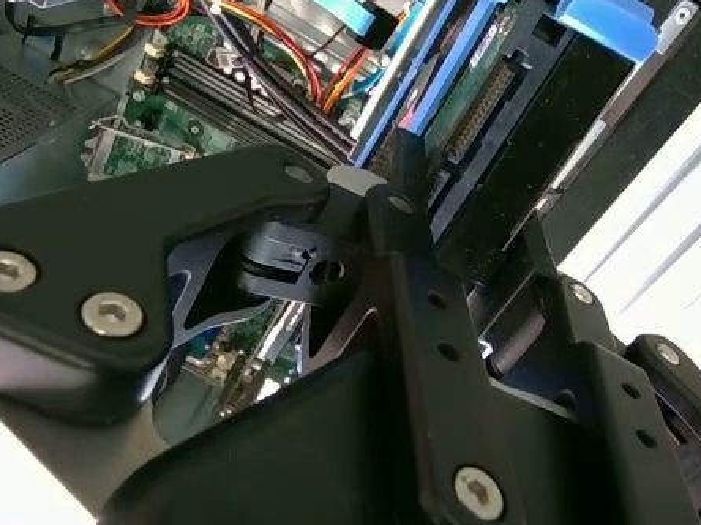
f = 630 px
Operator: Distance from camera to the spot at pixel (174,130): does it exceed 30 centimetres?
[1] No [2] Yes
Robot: 2
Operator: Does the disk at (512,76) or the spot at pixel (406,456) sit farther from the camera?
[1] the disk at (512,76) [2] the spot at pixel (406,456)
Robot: 1
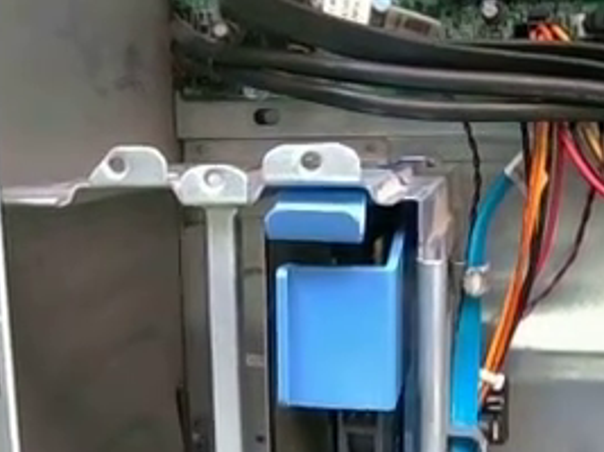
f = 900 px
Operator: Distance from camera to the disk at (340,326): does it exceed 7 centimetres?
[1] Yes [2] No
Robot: 1
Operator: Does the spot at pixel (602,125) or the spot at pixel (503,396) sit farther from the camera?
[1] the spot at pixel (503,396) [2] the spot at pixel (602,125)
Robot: 1
